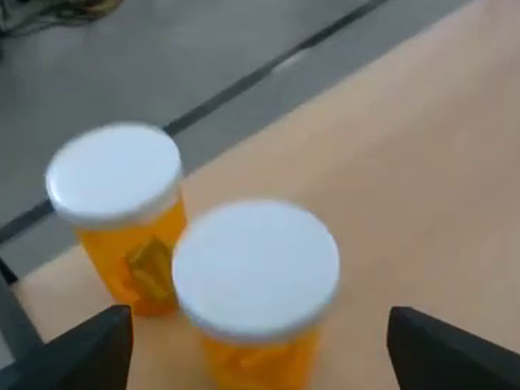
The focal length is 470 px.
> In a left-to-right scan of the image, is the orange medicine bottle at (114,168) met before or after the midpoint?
Before
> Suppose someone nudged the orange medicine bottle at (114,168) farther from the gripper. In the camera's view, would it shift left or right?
Left
